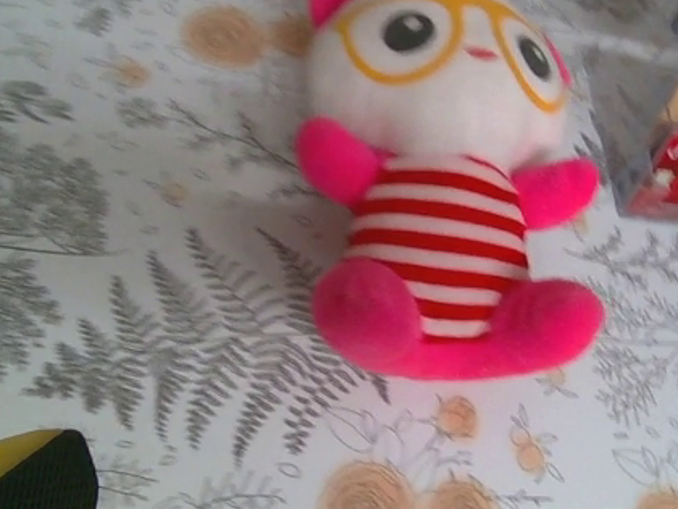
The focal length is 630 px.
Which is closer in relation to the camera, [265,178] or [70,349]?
[70,349]

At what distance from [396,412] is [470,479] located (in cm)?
4.3

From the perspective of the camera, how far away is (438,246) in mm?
240

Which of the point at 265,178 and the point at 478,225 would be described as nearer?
the point at 478,225

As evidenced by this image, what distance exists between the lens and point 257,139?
0.309 metres

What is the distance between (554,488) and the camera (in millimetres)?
281

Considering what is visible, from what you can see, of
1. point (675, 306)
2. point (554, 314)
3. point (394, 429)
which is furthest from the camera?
point (675, 306)

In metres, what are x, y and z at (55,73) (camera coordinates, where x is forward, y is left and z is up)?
(0.295, 0.130, 0.084)

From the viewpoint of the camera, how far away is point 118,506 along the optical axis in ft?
0.778

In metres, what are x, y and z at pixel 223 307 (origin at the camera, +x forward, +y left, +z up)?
(0.274, 0.049, -0.022)

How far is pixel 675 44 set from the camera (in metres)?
0.320

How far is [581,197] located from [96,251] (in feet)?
0.674

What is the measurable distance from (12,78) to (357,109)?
0.159 m

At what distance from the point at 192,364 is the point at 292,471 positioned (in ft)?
0.193

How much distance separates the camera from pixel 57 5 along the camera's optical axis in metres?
0.309

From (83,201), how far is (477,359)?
0.178 metres

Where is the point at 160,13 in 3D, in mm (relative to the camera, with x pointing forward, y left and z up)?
(323, 91, 123)

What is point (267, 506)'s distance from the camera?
24.9 centimetres

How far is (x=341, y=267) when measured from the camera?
0.748 feet

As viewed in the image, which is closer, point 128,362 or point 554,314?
point 554,314

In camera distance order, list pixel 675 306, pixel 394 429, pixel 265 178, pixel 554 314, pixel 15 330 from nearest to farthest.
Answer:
pixel 554 314
pixel 15 330
pixel 394 429
pixel 265 178
pixel 675 306

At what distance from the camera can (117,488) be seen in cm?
23.9

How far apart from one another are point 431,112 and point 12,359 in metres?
0.186
